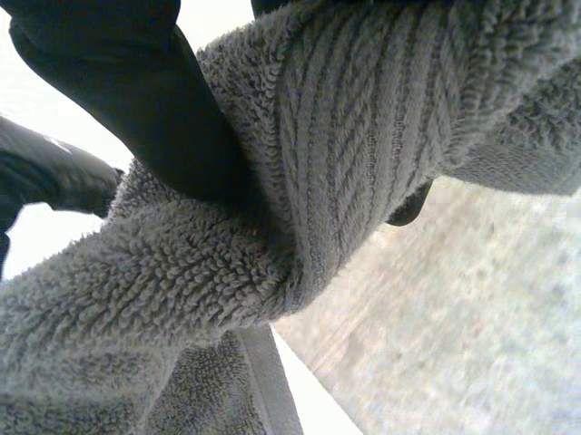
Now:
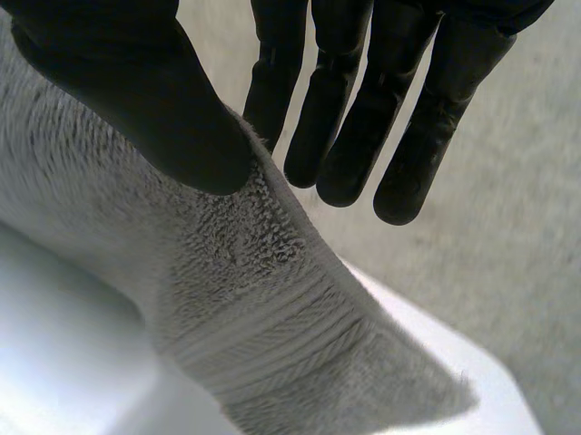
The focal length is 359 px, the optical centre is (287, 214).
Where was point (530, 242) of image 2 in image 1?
out of view
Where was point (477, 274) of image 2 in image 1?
out of view
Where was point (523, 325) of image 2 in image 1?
out of view
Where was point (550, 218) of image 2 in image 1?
out of view
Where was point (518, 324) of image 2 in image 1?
out of view
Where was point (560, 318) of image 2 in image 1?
out of view
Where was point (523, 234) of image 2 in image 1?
out of view
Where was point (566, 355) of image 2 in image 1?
out of view
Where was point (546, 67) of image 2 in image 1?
out of view
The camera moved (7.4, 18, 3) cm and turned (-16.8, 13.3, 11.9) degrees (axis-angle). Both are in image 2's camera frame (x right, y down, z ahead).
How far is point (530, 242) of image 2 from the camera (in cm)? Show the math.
Match in image 1: out of view, so can't triangulate
Depth ≈ 58.9 cm
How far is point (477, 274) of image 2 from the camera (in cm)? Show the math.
Match in image 1: out of view, so can't triangulate
Depth ≈ 62.0 cm
